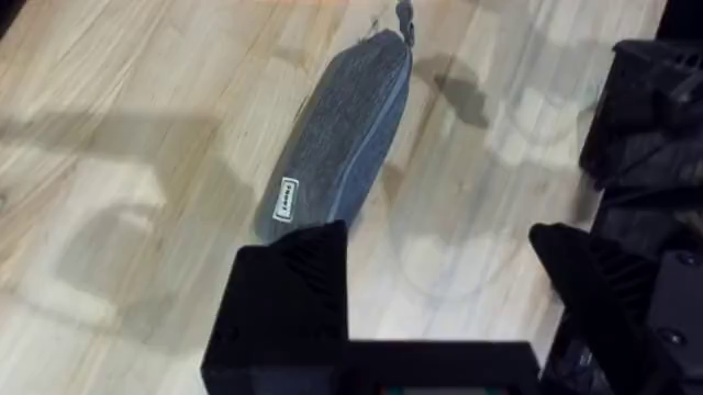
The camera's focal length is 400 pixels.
what depth is the spot at pixel 356,69 at
(in millimetres) Answer in JSON. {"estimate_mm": 370}
what depth is the spot at pixel 165,66 at
(in millimetres) Answer in JSON. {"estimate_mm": 338}
what depth is the spot at pixel 115,215 at
(in millimetres) Answer in JSON. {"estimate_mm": 327}
what depth is the spot at pixel 238,233 at
(in millimetres) Answer in JSON. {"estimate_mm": 368}
what depth is the spot at pixel 556,128 at
(in millimetres) Answer in JSON. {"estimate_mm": 538}
what depth is the spot at pixel 532,323 at
(in millimetres) Answer in JSON. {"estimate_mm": 529}
